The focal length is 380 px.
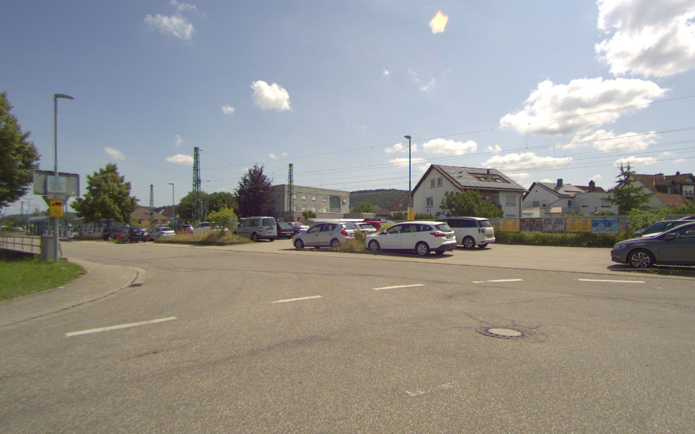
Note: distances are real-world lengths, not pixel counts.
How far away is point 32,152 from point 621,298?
31.2 metres

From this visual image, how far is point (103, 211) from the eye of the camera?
47.7 m

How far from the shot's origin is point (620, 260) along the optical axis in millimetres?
12745

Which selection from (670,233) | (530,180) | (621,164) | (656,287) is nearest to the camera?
(656,287)

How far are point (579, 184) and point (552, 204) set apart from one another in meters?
12.5

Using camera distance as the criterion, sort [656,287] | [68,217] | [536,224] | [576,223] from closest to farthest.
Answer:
[656,287], [576,223], [536,224], [68,217]

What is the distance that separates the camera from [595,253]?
48.6ft

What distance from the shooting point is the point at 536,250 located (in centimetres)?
1667

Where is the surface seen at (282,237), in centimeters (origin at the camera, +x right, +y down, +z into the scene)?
(-499, 155, 2895)

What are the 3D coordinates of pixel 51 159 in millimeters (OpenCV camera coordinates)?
(-11316, -2106, 14526)

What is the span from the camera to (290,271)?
11.7 meters

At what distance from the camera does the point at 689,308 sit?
6.54m

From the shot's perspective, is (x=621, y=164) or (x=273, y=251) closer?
(x=273, y=251)

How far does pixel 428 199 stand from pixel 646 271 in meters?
48.0

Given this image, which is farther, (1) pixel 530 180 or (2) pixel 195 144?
(1) pixel 530 180

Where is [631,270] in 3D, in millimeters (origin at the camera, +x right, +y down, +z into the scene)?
(8084, 1456, 10566)

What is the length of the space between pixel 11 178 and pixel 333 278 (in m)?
24.5

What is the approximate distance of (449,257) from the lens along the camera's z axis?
14.4 meters

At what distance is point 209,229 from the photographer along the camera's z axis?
28.5 meters

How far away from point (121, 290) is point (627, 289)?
11840 millimetres

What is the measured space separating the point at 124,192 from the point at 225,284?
155 feet

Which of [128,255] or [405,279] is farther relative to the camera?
[128,255]

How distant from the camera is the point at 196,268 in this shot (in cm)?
1320
